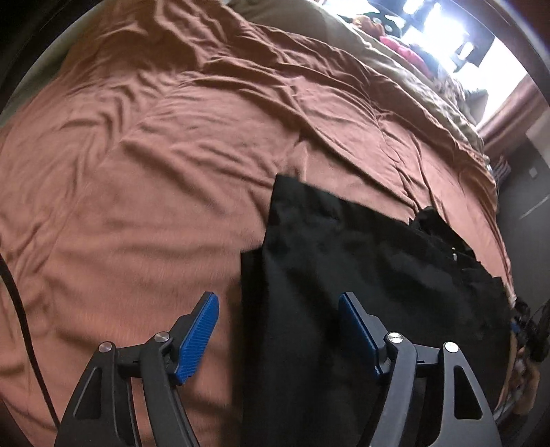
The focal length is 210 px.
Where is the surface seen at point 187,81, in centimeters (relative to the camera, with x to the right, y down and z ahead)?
(-14.0, -24.6, 24.4)

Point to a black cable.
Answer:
[21, 309]

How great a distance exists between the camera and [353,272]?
16.4 centimetres

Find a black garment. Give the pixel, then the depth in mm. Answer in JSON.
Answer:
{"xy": [361, 275], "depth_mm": 166}

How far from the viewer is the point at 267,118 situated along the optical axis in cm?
25.3

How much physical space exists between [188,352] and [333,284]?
11.2 centimetres

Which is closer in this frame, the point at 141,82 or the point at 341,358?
the point at 341,358

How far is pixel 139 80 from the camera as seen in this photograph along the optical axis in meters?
0.21

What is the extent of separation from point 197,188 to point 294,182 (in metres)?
0.09

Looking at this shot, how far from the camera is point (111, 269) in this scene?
113 mm

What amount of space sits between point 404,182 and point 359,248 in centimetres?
22.3

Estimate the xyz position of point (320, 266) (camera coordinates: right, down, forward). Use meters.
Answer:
(0.034, 0.022, 0.156)

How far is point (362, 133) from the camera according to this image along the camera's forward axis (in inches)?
13.22

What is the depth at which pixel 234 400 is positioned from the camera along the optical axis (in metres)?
0.10

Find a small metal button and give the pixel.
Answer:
(454,255)

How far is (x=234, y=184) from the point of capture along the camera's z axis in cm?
18.5

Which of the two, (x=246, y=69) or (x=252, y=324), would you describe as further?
(x=246, y=69)

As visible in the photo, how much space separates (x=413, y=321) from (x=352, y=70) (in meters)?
0.62

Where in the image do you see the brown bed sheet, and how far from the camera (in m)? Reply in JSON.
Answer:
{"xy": [138, 189], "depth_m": 0.147}

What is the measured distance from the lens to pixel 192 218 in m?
0.15

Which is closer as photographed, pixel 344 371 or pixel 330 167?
pixel 344 371
